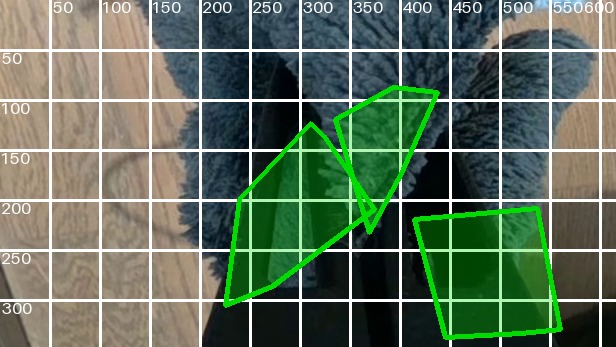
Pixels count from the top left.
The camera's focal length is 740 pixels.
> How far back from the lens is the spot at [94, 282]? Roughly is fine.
59 centimeters
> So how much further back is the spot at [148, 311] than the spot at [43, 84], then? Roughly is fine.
10 centimeters
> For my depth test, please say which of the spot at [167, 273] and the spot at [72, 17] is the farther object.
the spot at [167, 273]
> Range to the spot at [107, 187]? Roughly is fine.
54 centimeters
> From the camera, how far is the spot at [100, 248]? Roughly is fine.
57 centimeters
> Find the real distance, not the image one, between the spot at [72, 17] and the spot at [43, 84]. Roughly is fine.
5 centimeters
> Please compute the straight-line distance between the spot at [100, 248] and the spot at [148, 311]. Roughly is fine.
7 centimeters
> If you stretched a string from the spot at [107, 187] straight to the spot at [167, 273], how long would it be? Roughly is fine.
9 centimeters
